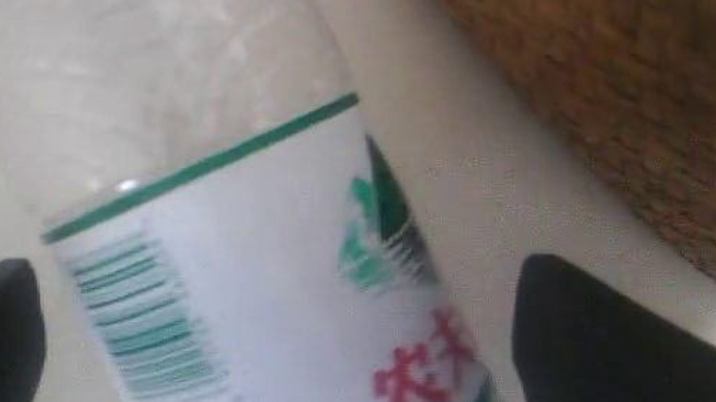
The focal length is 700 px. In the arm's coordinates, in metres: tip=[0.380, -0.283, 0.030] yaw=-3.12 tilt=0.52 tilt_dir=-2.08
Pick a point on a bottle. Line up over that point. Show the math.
Bottle: pixel (260, 331)
Where the gripper would land: (295, 357)
Error right in the image ≈ -0.014 m
Error up in the image ≈ 0.008 m
Image right, in the arm's axes = (cos(yaw), sin(yaw)) = (cos(-3.12), sin(-3.12)) = (-1.000, -0.022)
Image up, in the arm's axes = (-sin(yaw), cos(yaw)) = (0.022, -1.000)
Move = error right · image right + error up · image up = -0.014 · (-1.000, -0.022) + 0.008 · (0.022, -1.000) = (0.014, -0.008) m
Goal = tip + move = (0.380, -0.283) + (0.014, -0.008) = (0.394, -0.291) m
Distance to move = √(0.014² + (-0.008)²) = 0.016 m
Lined up before the move (within 0.02 m)? 0.016 < 0.02, so yes
